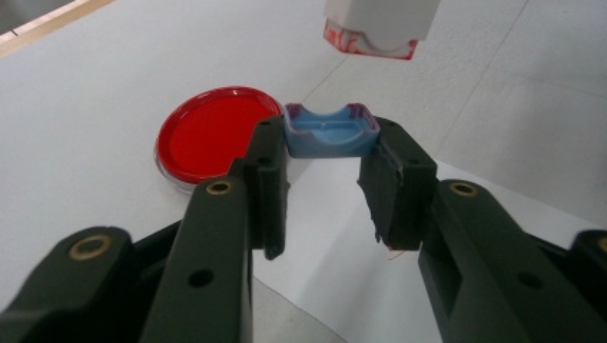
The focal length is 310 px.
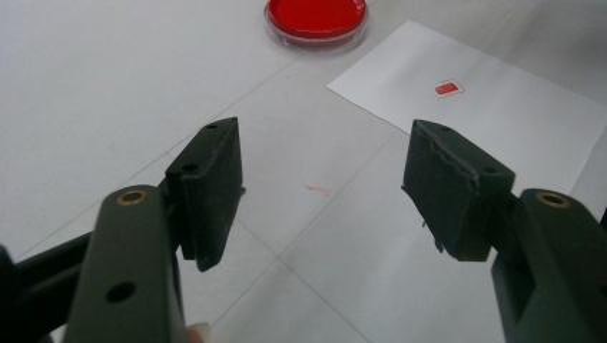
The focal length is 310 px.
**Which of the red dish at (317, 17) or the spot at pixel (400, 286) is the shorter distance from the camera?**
the spot at pixel (400, 286)

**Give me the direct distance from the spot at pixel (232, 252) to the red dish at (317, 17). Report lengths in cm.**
18.1 cm

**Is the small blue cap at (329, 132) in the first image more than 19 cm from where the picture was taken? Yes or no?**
no

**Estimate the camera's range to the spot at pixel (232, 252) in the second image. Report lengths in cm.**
14.9 cm

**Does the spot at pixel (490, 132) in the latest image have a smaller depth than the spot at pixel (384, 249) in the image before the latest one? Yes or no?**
no

